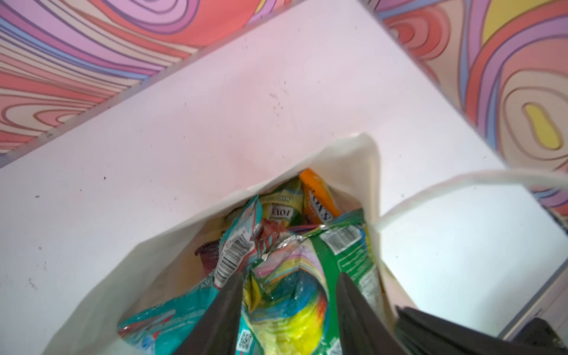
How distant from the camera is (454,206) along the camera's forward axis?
0.37 meters

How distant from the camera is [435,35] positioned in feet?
1.42

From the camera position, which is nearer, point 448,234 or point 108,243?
point 108,243

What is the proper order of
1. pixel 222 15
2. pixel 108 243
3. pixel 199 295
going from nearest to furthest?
pixel 199 295 → pixel 108 243 → pixel 222 15

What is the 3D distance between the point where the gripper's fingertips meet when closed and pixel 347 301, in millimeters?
30

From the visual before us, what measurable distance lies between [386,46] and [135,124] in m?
0.55

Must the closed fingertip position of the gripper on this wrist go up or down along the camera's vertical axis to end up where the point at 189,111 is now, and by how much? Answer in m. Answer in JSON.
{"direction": "up", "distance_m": 0.167}

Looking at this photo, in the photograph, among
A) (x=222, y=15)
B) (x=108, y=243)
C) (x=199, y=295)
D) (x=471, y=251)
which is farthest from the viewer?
(x=222, y=15)

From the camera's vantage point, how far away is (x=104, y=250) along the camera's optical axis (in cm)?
32.9

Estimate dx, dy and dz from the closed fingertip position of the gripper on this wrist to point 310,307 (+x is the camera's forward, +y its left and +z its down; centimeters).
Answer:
(2.6, -1.5, 2.6)

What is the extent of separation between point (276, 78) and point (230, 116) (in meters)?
0.12

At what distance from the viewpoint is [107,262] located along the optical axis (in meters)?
0.33

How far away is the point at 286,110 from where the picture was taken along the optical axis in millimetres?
405

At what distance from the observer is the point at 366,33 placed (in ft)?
1.49

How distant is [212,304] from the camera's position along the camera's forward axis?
0.07 m

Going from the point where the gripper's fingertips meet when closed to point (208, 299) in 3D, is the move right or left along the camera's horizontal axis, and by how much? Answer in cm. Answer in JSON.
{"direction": "left", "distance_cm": 5.3}

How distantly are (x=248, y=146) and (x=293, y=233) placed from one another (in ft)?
0.84

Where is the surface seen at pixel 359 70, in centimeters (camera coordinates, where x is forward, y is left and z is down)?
(43.3, -16.2, -21.2)

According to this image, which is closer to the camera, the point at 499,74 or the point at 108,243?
the point at 108,243

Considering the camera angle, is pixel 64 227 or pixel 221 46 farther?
pixel 221 46

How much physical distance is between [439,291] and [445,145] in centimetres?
25.7

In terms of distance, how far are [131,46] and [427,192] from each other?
0.61 metres

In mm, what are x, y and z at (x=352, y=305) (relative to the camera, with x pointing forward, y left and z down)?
(74, -25, 46)

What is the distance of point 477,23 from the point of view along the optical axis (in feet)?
1.21

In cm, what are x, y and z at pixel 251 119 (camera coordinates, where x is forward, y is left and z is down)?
(39.6, 6.7, -10.2)

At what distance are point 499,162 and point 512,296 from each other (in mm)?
228

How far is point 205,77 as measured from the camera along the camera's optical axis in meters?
0.41
